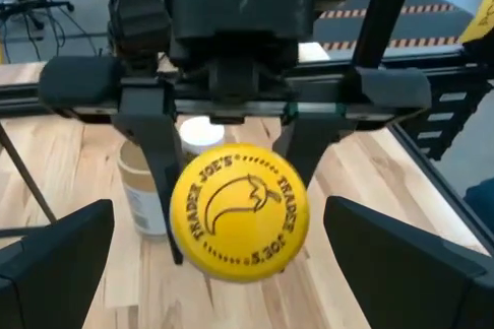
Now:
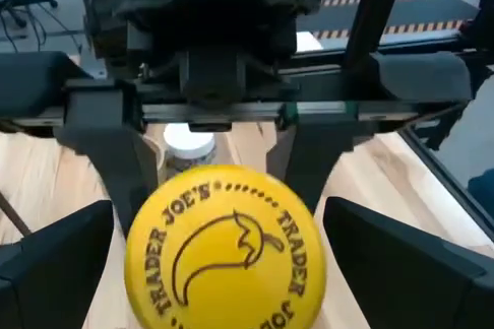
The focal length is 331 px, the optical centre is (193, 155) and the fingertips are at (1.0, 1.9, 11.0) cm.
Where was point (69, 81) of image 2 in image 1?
[123, 79]
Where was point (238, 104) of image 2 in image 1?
[251, 102]
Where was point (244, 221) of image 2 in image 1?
[254, 181]
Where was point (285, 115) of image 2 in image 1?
[288, 112]
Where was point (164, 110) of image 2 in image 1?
[192, 104]
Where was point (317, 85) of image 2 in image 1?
[314, 90]
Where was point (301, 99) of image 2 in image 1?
[301, 100]
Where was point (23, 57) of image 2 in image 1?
[90, 59]
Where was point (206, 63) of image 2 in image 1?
[230, 70]
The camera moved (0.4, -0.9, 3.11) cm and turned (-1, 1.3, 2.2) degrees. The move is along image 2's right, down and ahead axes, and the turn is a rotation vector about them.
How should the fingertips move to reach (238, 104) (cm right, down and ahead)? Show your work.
Same point in image 1: (251, 102)
Lens distortion: small, but the parallax is too slight for a reliable depth
Depth ≈ 13.0 cm
Right of the camera = (x - centre x) · depth / focal length = (238 - 193) · 13.0 / 331 = 1.8 cm
Down from the camera = (y - centre y) · depth / focal length = (104 - 155) · 13.0 / 331 = -2.0 cm
Offset = (right, down, depth) - fingertips = (1.8, -2.0, 13.0) - (1.0, 1.9, 11.0) = (0.8, -3.9, 2.0) cm
Between the fingers? no
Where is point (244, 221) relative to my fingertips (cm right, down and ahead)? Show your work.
Same point in image 1: (254, 181)
Lens distortion: small
Corrected for the turn = (254, 181) rotated by (1, -1.3, -2.2) degrees = (247, 173)
Shift in y = 173 - 221 = -48 px
Pixels from centre = 173 - 155 = 18 px
Depth = (focal length · move down - pixels from centre · move ahead) / shift = (331 · (-0.9) - 18 · 3.11) / (-48) = (-297.9 - 55.98) / (-48) = -353.88 / (-48) = 7.4 cm
Right of the camera = (x - centre x) · depth / focal length = (244 - 193) · 7.4 / 331 = 1.1 cm
Down from the camera = (y - centre y) · depth / focal length = (221 - 155) · 7.4 / 331 = 1.5 cm
Offset = (right, down, depth) - fingertips = (1.1, 1.5, 7.4) - (1.0, 1.9, 11.0) = (0.1, -0.4, -3.6) cm
Between the fingers? maybe
